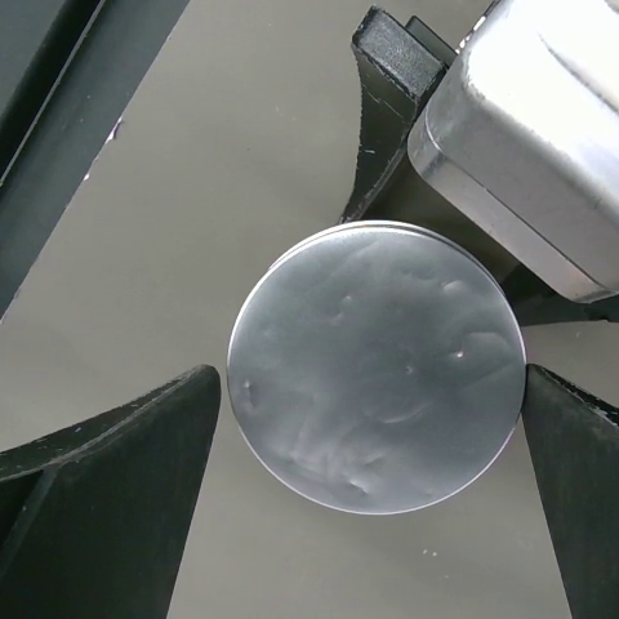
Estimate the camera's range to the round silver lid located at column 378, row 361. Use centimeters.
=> Roughly 13.9 centimetres.
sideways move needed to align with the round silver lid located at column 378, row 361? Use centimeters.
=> 0.3 centimetres to the right.
